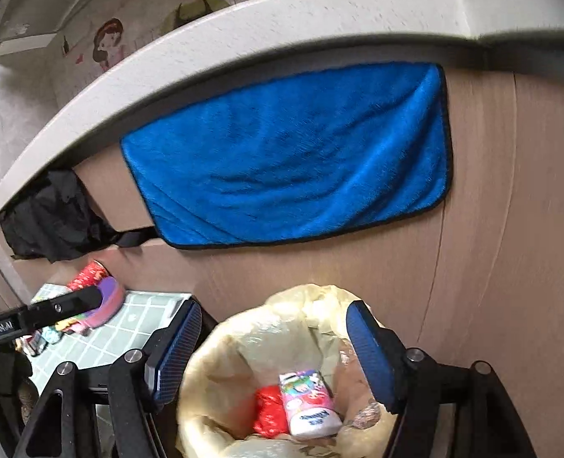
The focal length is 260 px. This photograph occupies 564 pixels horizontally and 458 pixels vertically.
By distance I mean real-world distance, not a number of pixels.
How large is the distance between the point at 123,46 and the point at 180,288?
37.14 inches

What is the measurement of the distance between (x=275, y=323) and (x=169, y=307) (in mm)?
165

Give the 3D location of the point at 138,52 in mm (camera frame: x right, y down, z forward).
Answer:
(-144, -182, 184)

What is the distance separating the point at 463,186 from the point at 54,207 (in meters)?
0.620

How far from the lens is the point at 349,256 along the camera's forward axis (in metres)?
0.298

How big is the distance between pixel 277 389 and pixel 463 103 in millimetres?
401

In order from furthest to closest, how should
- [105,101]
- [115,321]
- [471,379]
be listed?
[115,321] > [105,101] > [471,379]

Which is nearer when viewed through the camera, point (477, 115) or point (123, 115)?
point (477, 115)

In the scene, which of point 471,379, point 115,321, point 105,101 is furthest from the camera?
point 115,321

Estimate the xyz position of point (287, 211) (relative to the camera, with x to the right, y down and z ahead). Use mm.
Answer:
(6, -19, 271)

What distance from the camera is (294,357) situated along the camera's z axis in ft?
1.012

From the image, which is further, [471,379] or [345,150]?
[345,150]

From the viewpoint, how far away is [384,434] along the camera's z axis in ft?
0.474

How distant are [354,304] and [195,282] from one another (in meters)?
0.310

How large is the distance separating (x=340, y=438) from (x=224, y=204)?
0.839ft

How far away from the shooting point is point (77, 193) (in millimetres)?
292

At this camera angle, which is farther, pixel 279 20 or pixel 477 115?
pixel 477 115

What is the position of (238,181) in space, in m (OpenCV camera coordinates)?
(-0.044, -0.049, 0.260)

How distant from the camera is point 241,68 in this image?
0.203 metres

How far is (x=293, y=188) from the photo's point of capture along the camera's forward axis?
0.257 metres

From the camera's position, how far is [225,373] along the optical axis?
262 millimetres

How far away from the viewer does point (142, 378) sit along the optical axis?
0.063 metres

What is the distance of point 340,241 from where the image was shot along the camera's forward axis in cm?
29.0
